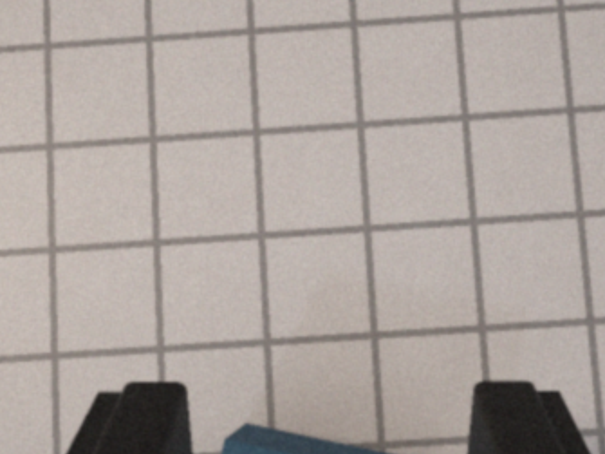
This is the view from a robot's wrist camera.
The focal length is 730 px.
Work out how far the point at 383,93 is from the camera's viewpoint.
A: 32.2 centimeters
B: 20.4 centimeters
B
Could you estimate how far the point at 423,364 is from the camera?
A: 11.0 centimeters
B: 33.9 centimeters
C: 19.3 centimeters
C
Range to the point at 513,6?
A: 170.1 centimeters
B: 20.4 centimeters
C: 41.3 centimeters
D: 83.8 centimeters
B
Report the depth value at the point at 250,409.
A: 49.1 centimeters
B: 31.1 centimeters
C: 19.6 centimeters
C
